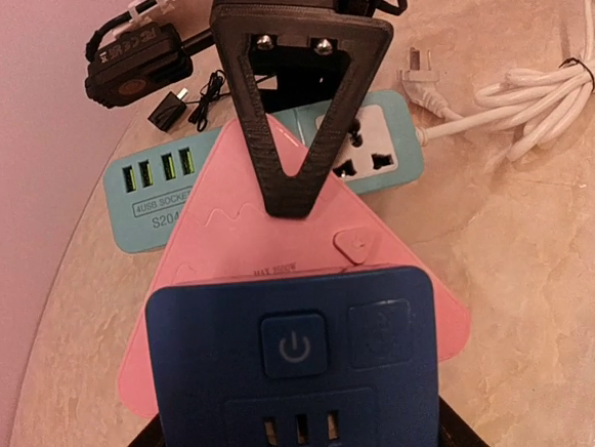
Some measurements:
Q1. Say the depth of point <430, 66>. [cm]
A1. 28.5

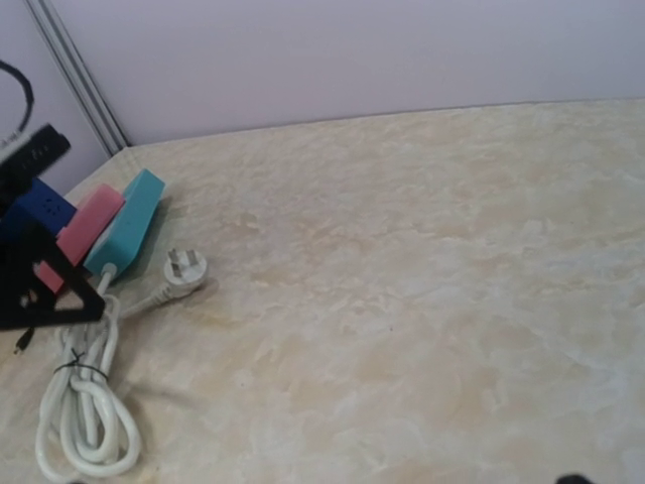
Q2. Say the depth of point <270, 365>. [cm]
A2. 32.0

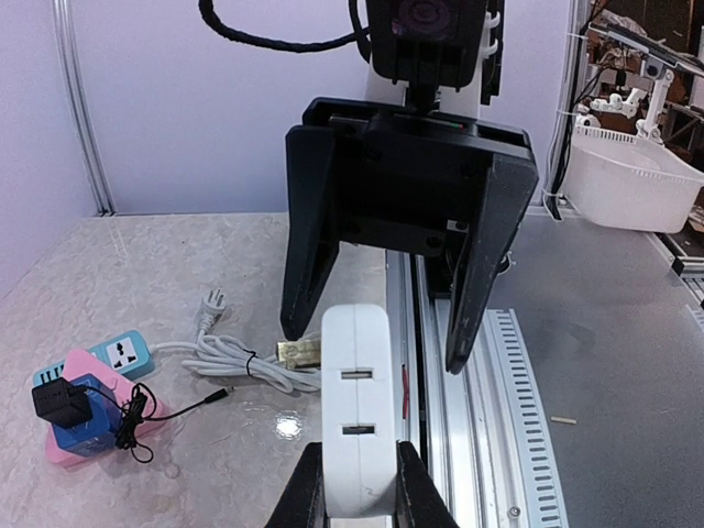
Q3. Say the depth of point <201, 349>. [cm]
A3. 42.9

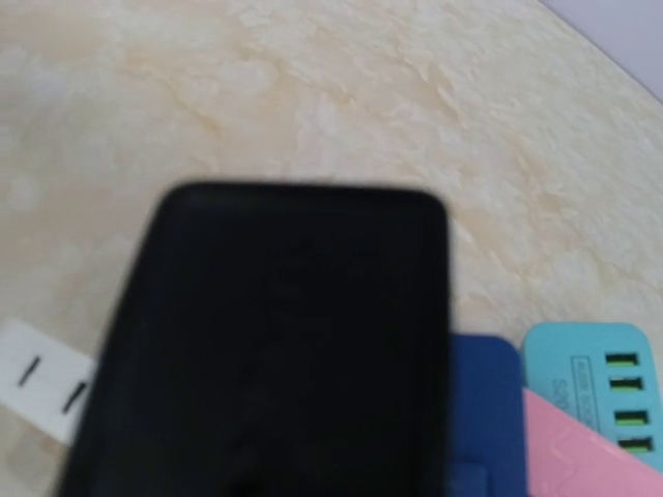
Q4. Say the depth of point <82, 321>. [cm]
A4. 16.8

